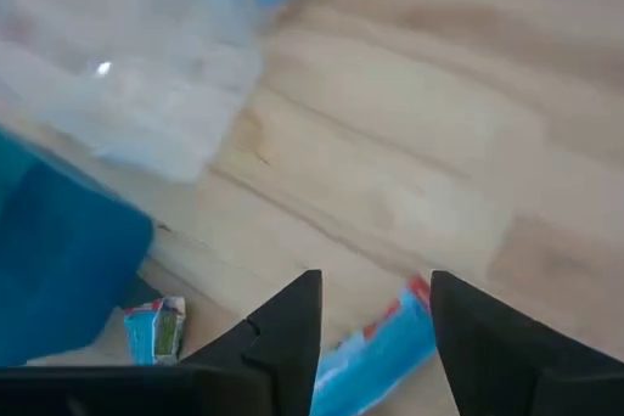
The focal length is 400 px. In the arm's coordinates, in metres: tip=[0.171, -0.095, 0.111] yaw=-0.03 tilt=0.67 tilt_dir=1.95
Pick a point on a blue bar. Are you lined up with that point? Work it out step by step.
Blue bar: pixel (374, 349)
Going straight down, the gripper lands at: (427, 302)
Error right in the picture ≈ -0.026 m
Error up in the picture ≈ -0.026 m
Picture right, in the arm's axes = (cos(yaw), sin(yaw)) = (cos(-0.03), sin(-0.03)) = (1.000, -0.030)
Picture up, in the arm's axes = (-sin(yaw), cos(yaw)) = (0.030, 1.000)
Move = error right × picture right + error up × picture up = -0.026 × (1.000, -0.030) + (-0.026) × (0.030, 1.000) = (-0.027, -0.025) m
Goal = tip + move = (0.171, -0.095) + (-0.027, -0.025) = (0.144, -0.120) m
Distance to move = √((-0.027)² + (-0.025)²) = 0.037 m
Lined up (within 0.02 m)? 0.037 ≥ 0.02, so no
